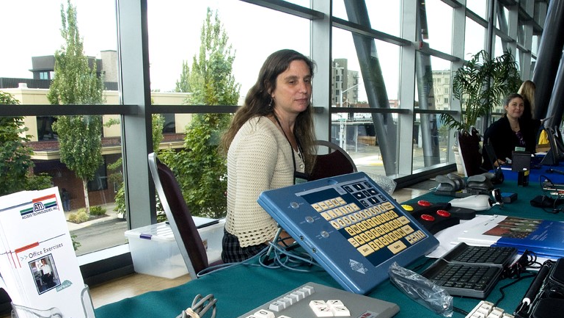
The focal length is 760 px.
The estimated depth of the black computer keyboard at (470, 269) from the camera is 4 ft.
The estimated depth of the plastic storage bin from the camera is 11 ft.
